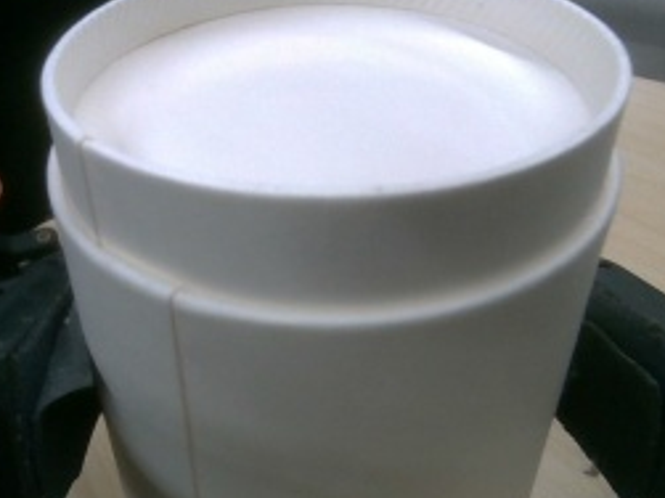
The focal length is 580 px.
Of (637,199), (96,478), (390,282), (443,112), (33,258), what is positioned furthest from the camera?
(637,199)

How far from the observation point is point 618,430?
8.1 cm

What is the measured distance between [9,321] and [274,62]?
4.8cm

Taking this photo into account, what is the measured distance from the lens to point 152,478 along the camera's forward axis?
69mm

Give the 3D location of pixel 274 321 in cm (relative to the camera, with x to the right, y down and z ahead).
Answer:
(-0.5, 0.6, 4.8)

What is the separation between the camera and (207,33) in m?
0.082

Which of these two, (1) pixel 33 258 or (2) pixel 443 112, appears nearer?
(2) pixel 443 112

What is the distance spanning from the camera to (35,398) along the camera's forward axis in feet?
0.214

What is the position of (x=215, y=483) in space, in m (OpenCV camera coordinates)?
(-0.013, 0.026, 0.063)

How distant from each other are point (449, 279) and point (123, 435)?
0.045m

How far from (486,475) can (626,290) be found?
34mm

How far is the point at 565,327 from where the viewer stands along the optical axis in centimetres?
6.5

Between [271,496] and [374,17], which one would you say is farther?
[374,17]

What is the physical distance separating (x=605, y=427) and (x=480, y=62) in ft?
0.171

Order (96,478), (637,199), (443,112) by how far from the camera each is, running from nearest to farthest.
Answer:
(443,112)
(96,478)
(637,199)

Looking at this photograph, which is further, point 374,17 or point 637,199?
point 637,199

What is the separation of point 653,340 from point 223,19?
0.238ft

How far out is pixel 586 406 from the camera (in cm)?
8.6

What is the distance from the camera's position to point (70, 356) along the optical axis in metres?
0.071

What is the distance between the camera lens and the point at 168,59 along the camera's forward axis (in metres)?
0.078

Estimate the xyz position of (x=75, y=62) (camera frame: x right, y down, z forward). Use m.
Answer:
(-0.032, -0.023, 0.067)

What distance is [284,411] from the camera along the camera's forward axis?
0.054 meters

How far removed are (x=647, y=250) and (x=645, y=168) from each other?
0.262 ft
